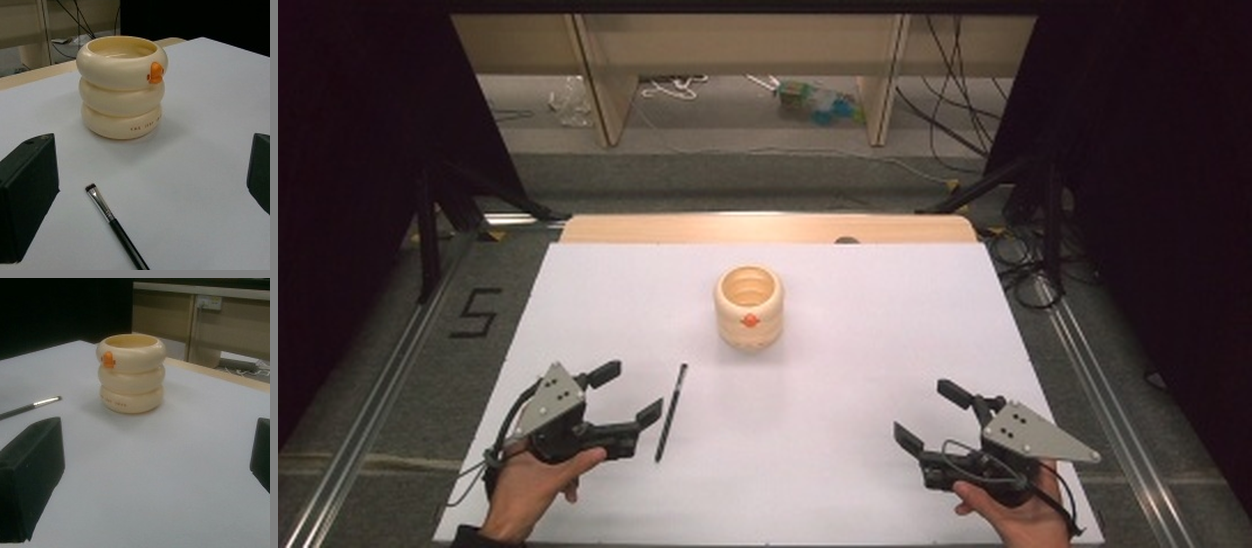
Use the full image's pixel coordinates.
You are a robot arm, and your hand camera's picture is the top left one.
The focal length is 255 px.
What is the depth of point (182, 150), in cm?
29.8
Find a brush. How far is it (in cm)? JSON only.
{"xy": [116, 227], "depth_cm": 20.8}
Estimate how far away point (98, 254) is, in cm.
19.1
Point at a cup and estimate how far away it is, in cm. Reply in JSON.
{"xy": [123, 88], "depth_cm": 26.2}
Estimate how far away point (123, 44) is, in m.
0.322
